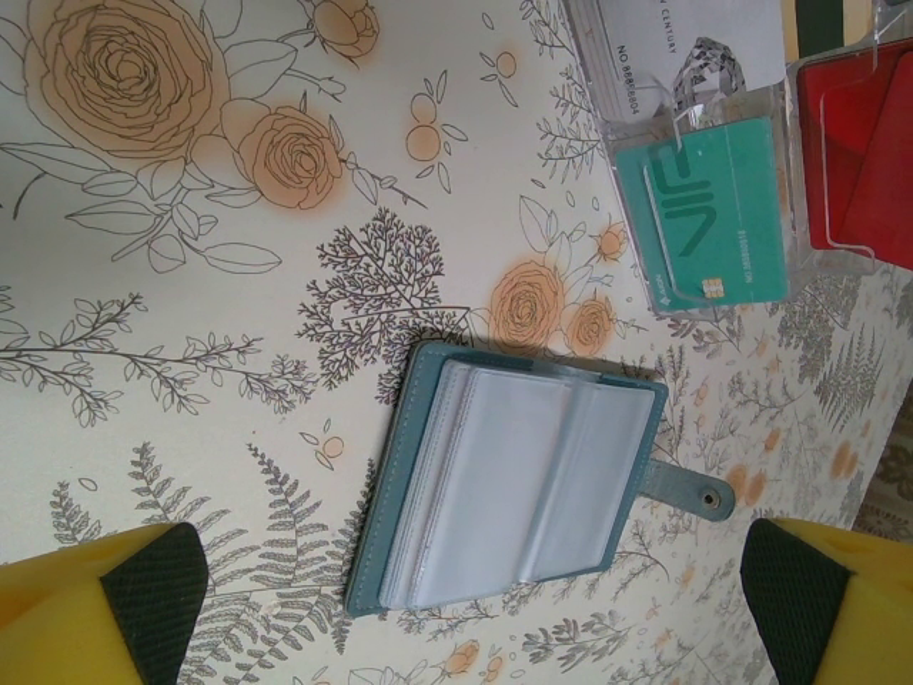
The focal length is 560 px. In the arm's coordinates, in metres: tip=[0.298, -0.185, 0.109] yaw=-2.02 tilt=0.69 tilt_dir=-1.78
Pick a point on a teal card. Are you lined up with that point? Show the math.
Teal card: at (706, 214)
Going straight down, the gripper lands at: (270, 389)
Gap right in the image: about 0.173 m
Gap up in the image: about 0.042 m
Image right, in the arm's axes = (cos(yaw), sin(yaw)) = (cos(-2.02), sin(-2.02)) = (-0.434, -0.901)
Image up, in the arm's axes = (-sin(yaw), cos(yaw)) = (0.901, -0.434)
Move = gap right * image right + gap up * image up = 0.173 * (-0.434, -0.901) + 0.042 * (0.901, -0.434) = (-0.037, -0.174) m
New position = tip + move = (0.298, -0.185) + (-0.037, -0.174) = (0.261, -0.359) m
Length of the move = sqrt((-0.037)^2 + (-0.174)^2) = 0.178 m
Lined up (within 0.02 m)? 0.178 >= 0.02, so no
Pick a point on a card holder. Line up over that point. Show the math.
Card holder: at (521, 493)
Going straight down, the gripper lands at: (270, 389)
Gap right in the image: about 0.090 m
Gap up in the image: about -0.065 m
Image right, in the arm's axes = (cos(yaw), sin(yaw)) = (cos(-2.02), sin(-2.02)) = (-0.434, -0.901)
Image up, in the arm's axes = (-sin(yaw), cos(yaw)) = (0.901, -0.434)
Move = gap right * image right + gap up * image up = 0.090 * (-0.434, -0.901) + (-0.065) * (0.901, -0.434) = (-0.098, -0.053) m
New position = tip + move = (0.298, -0.185) + (-0.098, -0.053) = (0.200, -0.238) m
Length of the move = sqrt((-0.098)^2 + (-0.053)^2) = 0.111 m
Lined up already (within 0.02 m)? 0.111 >= 0.02, so no
